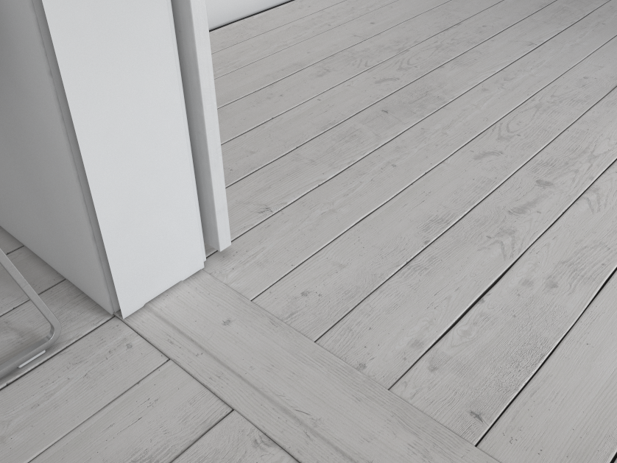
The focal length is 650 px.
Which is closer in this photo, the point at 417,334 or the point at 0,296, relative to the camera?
the point at 417,334

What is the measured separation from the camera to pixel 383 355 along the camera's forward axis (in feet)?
3.97

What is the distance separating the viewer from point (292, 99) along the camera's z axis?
2.06 meters

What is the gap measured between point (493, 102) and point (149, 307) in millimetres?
1270

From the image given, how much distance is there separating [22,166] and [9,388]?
16.4 inches

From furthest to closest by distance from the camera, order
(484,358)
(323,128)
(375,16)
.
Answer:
1. (375,16)
2. (323,128)
3. (484,358)

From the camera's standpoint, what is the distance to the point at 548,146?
1.81m

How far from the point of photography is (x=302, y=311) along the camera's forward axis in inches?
51.3

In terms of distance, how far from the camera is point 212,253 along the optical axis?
57.3 inches

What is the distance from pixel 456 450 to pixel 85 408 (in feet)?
2.06

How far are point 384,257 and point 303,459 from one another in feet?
1.74

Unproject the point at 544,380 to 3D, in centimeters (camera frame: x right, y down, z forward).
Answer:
(42, 26, 116)

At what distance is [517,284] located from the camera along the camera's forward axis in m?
1.36

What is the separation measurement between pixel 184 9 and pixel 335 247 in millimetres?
610

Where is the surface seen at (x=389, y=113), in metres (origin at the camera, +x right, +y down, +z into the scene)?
(0.25, -0.36, 1.98)

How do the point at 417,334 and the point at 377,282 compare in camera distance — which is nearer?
the point at 417,334

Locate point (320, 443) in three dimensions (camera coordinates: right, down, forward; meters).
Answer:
(0.02, 0.34, 1.06)

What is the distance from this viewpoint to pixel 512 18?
2.61 m

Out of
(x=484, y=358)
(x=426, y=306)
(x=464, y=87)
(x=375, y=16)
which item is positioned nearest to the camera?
(x=484, y=358)

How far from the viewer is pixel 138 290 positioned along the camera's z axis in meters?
1.29

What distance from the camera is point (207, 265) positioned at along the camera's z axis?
4.66 ft

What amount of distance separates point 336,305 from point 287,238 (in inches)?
9.5

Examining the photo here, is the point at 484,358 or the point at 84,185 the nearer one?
the point at 84,185
